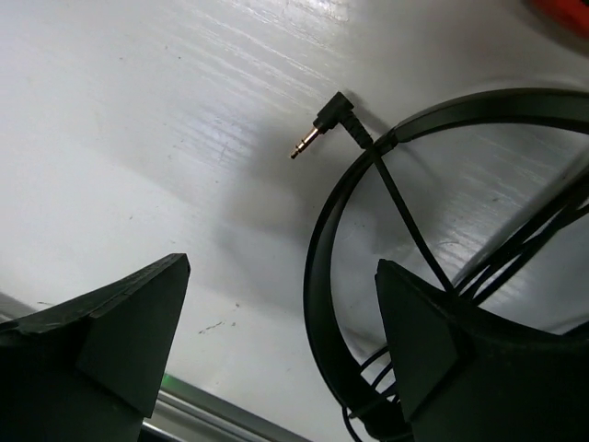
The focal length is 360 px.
Query: Does the headphones located at (553,108) lie to the right of the gripper in the frame? Answer yes or no.
Result: Yes
Query: Are my jaws positioned on the right of the plug located at (338,106)? Answer yes or no.
Result: No
Query: Moving forward 30 mm, would the gripper's fingertips go farther than the headphones located at (553,108)? Answer yes or no.
Result: Yes
